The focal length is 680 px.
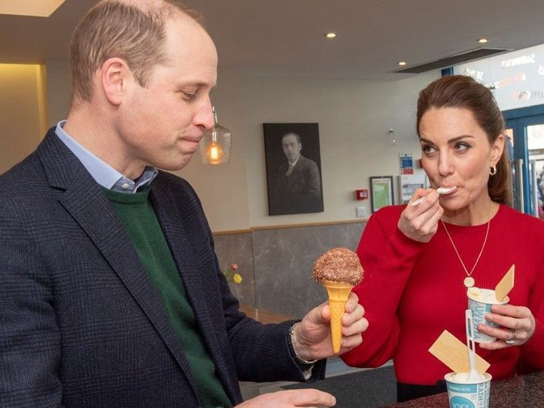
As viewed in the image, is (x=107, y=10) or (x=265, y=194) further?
(x=265, y=194)

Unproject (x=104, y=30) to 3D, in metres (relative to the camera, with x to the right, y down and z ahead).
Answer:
(-0.33, -0.34, 1.36)

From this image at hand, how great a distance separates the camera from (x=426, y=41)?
6492mm

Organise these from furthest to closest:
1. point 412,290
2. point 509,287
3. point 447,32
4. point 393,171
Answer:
point 393,171 > point 447,32 > point 412,290 > point 509,287

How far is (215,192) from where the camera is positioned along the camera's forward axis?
7477 millimetres

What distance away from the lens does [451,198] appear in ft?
6.54

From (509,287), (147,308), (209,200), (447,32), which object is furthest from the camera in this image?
(209,200)

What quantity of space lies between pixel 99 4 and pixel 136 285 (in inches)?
22.8

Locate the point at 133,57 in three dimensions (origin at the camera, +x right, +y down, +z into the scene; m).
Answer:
(-0.27, -0.29, 1.33)

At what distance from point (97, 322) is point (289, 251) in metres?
6.86

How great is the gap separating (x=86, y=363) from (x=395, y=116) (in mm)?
8160

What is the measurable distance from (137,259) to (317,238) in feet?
22.9

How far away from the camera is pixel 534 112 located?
7841 millimetres

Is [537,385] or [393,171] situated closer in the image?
[537,385]

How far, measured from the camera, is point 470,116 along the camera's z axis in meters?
1.99

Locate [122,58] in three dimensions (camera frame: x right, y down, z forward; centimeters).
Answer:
(-29, -28, 133)

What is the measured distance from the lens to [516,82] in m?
8.11

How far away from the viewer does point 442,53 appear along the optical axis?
713cm

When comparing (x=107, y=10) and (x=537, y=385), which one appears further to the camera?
(x=537, y=385)

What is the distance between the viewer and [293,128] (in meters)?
8.19

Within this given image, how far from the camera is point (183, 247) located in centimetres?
155

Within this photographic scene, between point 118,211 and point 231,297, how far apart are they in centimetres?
45

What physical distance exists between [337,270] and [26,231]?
2.04 feet
